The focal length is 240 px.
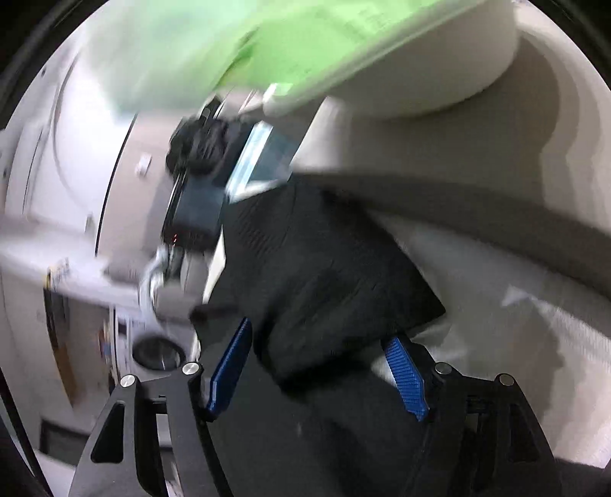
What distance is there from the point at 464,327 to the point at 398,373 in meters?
0.039

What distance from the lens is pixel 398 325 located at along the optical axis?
0.346 feet

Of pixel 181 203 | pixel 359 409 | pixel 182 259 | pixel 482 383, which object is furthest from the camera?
pixel 182 259

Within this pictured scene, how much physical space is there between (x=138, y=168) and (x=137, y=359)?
6.447 feet

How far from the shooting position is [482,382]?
0.062 meters

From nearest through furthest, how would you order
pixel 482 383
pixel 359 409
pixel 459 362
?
pixel 482 383 < pixel 459 362 < pixel 359 409

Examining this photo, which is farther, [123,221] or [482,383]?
[123,221]

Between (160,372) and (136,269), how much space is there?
1.061m

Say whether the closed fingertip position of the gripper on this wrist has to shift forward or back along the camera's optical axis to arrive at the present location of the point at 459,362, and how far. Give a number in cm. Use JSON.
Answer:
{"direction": "back", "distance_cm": 4.0}

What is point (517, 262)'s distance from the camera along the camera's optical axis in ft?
0.256

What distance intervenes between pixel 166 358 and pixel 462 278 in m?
2.489

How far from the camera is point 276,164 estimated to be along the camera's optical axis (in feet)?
2.540

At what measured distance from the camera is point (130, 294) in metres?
1.535

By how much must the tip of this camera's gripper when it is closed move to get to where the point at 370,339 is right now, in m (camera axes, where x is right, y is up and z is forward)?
(0.026, 0.000, -0.022)

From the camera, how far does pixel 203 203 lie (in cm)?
83.5

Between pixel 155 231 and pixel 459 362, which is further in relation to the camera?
pixel 155 231

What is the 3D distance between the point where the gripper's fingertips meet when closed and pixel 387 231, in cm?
7.3

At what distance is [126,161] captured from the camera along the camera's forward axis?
176.3 cm

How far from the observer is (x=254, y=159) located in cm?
74.1

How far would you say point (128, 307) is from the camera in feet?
5.039

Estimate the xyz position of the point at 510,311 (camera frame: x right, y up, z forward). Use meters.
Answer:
(0.087, -0.022, 0.076)

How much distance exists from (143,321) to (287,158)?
186.3 cm

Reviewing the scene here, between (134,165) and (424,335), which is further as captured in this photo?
(134,165)

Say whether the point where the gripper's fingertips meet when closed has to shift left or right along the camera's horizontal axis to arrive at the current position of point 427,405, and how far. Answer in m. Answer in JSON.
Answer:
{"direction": "right", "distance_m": 0.035}

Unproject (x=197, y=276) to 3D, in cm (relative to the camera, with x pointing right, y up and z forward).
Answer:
(-83.6, -10.5, 155.3)

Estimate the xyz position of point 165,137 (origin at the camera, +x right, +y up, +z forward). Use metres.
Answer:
(-1.609, 1.352, 1.924)

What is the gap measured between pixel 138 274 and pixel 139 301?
333 millimetres
